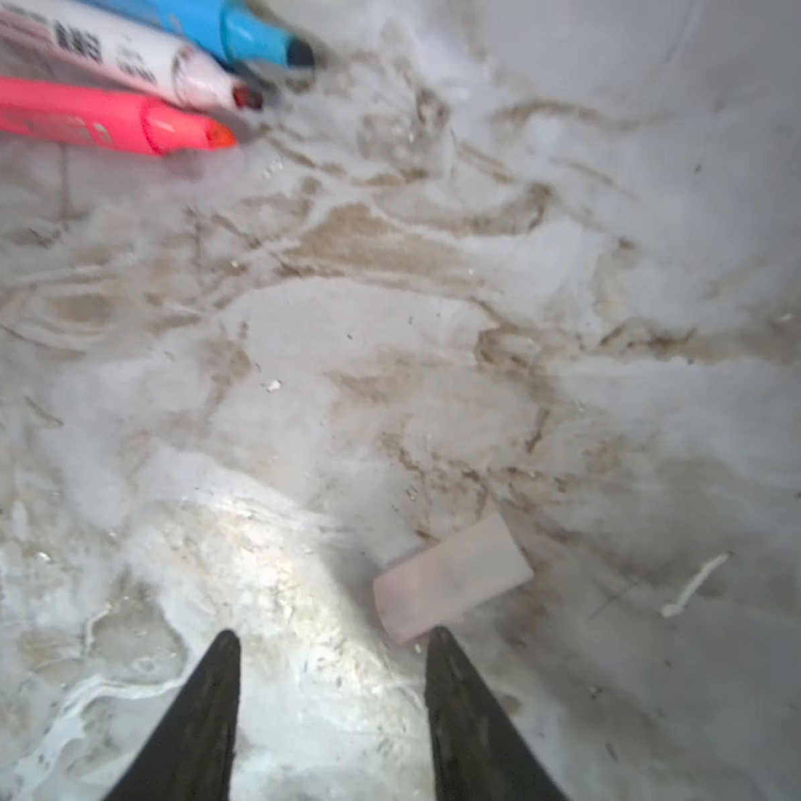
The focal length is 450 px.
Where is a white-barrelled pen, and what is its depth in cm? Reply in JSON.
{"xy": [118, 52], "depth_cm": 12.8}
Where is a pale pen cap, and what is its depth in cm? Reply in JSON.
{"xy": [452, 579], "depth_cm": 11.5}
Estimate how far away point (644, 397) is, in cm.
10.4
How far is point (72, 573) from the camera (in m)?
0.148
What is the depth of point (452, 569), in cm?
11.4
